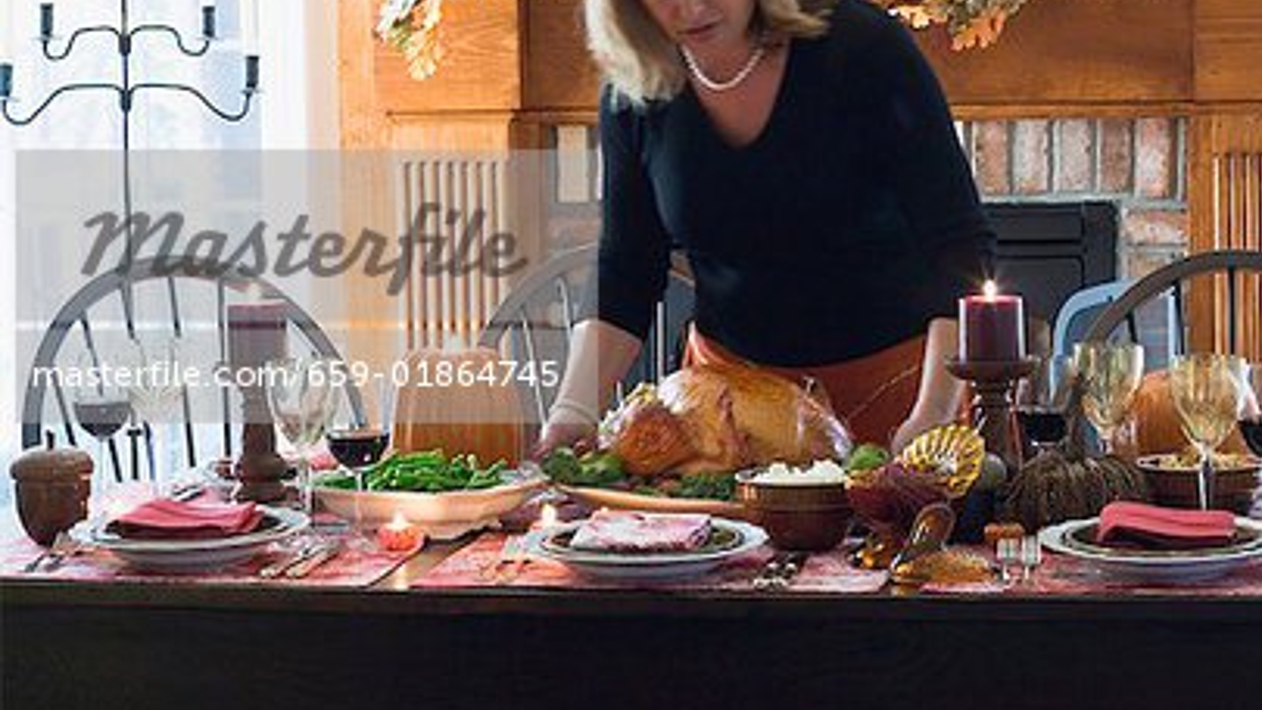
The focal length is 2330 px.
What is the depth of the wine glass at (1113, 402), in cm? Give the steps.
Edge pixels: (1102, 342), (1109, 451)
Actual size ≈ 10.3 cm
Apparent size = √((1109 − 1102)² + (451 − 342)²) = 109 px
Depth = focal length × actual size / apparent size = 2330 × 10.3 / 109 = 220.2 cm
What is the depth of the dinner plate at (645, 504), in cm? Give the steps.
Edge pixels: (567, 496), (747, 510)
Actual size ≈ 16.6 cm
Apparent size = √((747 − 567)² + (510 − 496)²) = 181 px
Depth = focal length × actual size / apparent size = 2330 × 16.6 / 181 = 213.7 cm
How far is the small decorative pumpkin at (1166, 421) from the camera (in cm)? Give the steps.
Edge pixels: (1134, 435), (1240, 435)
Actual size ≈ 10.6 cm
Apparent size = 1240 − 1134 = 106 px
Depth = focal length × actual size / apparent size = 2330 × 10.6 / 106 = 233.0 cm
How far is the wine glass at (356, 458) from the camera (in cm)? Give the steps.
Edge pixels: (327, 440), (388, 440)
Actual size ≈ 5.6 cm
Apparent size = 388 − 327 = 61 px
Depth = focal length × actual size / apparent size = 2330 × 5.6 / 61 = 213.9 cm
